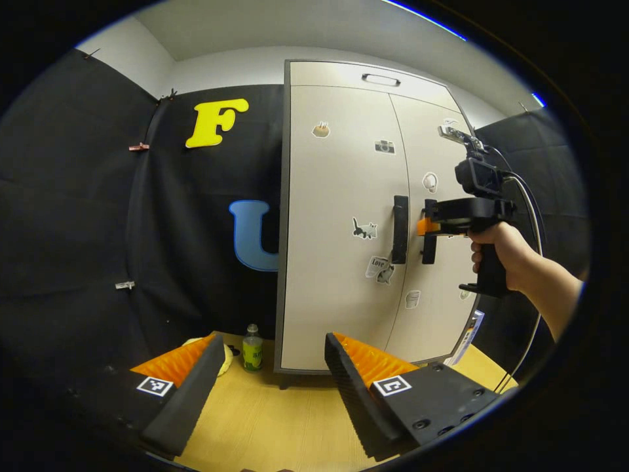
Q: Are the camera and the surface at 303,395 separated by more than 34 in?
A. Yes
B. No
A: B. No
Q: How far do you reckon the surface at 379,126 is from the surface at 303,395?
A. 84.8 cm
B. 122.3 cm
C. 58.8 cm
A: A. 84.8 cm
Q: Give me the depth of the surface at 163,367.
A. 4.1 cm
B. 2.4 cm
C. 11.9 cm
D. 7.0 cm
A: D. 7.0 cm
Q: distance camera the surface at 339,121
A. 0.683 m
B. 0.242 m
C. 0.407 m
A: C. 0.407 m
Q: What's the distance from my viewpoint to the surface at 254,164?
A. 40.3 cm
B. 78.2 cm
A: B. 78.2 cm
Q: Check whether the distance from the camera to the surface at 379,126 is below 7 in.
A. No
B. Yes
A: A. No
